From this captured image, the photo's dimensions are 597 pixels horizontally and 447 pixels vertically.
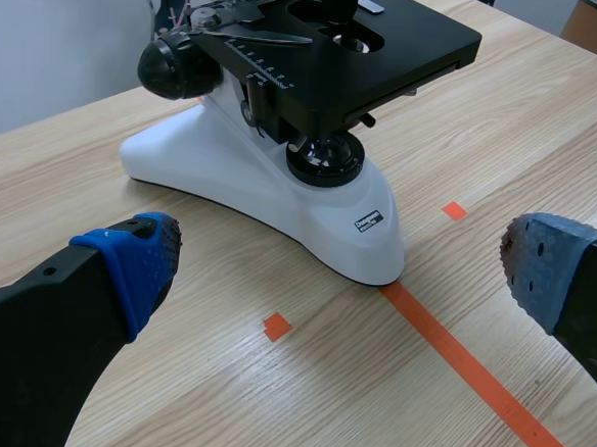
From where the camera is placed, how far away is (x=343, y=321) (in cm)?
32.5

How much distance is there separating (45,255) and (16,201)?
0.085 m

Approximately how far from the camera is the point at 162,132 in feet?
1.284

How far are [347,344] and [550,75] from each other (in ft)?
1.680

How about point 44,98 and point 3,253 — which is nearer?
point 3,253

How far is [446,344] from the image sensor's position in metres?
0.312

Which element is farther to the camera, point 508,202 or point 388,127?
point 388,127

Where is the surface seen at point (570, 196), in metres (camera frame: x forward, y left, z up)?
(0.416, -0.289, 0.029)

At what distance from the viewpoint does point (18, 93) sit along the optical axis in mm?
1179

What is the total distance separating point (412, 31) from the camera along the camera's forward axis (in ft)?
0.835

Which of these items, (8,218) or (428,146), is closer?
(8,218)

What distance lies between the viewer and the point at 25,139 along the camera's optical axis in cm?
46.9

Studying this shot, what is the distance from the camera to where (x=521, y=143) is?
47.0 cm

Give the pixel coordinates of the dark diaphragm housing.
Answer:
[327,143]

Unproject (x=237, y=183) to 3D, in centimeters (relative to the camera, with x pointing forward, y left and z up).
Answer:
(35.3, 5.3, 3.5)

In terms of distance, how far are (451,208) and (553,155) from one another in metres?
0.164

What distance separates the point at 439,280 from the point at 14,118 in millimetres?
1336

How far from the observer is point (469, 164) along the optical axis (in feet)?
1.464
